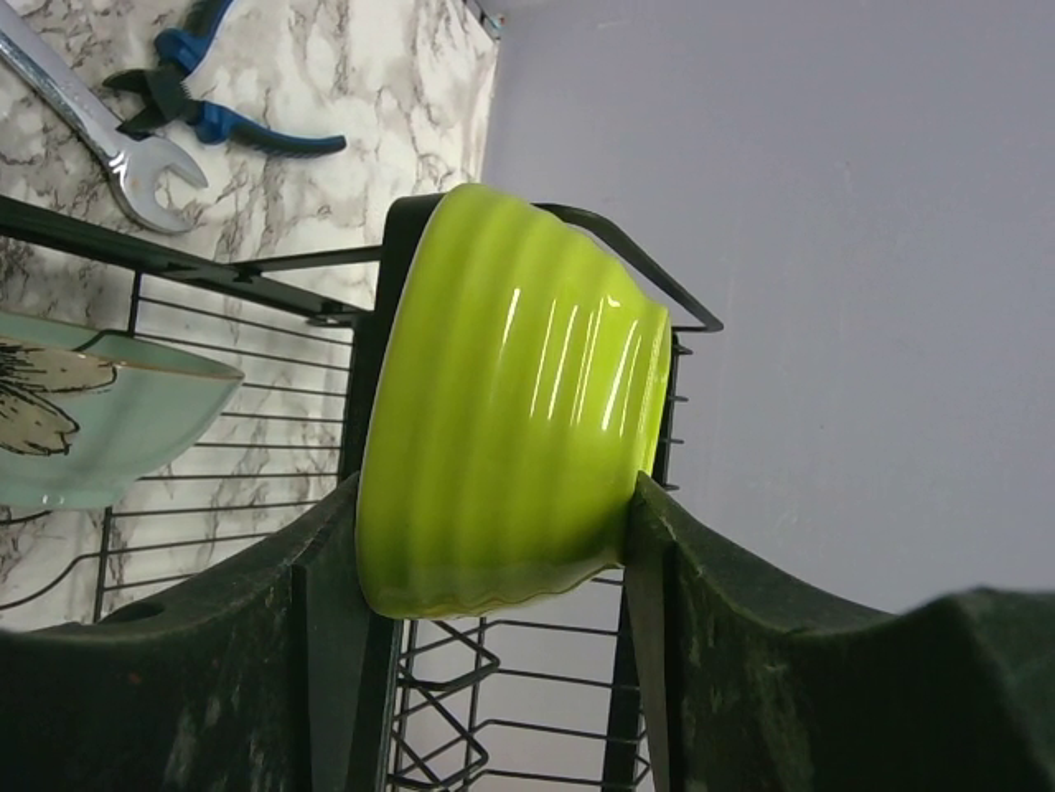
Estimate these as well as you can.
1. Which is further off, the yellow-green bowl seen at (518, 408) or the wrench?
the wrench
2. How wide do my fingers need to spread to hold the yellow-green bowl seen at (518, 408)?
59 mm
